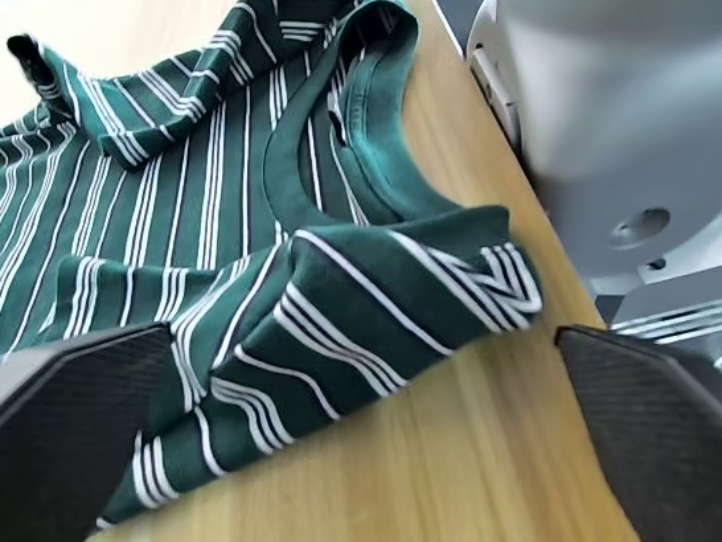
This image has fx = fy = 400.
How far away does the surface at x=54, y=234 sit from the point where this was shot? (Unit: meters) about 0.209 meters
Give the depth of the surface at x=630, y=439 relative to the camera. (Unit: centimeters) about 6.7 centimeters
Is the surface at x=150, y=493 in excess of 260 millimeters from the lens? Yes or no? no
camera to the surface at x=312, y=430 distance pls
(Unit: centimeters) about 12.2 centimeters
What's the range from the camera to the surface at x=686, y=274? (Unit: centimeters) about 24.3 centimeters
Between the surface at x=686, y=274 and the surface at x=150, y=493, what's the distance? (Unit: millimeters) about 296 millimeters
